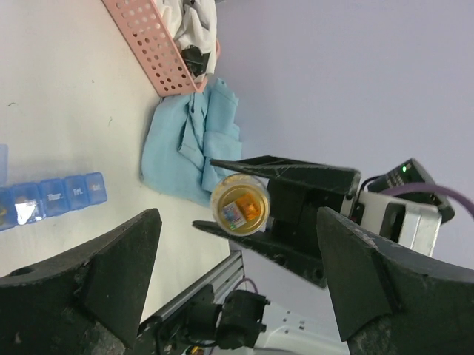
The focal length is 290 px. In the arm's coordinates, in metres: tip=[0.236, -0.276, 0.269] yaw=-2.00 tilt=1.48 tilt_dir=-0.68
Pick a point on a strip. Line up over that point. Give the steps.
Strip: pixel (55, 196)
Going straight down, the gripper lands: left of the picture
Gap right in the picture ≈ 0.064 m
Gap up in the picture ≈ 0.066 m
Picture right, in the arm's axes = (cos(yaw), sin(yaw)) = (cos(-2.00), sin(-2.00)) = (-0.416, -0.909)
Picture up, in the arm's axes = (-sin(yaw), cos(yaw)) = (0.909, -0.416)
Move = gap right * picture right + gap up * picture up = 0.064 * (-0.416, -0.909) + 0.066 * (0.909, -0.416) = (0.033, -0.086) m
New position = tip + move = (0.236, -0.276) + (0.033, -0.086) = (0.269, -0.362) m
Distance to move = sqrt(0.033^2 + (-0.086)^2) = 0.092 m
Lined up to begin with (within 0.02 m)? 0.092 >= 0.02, so no
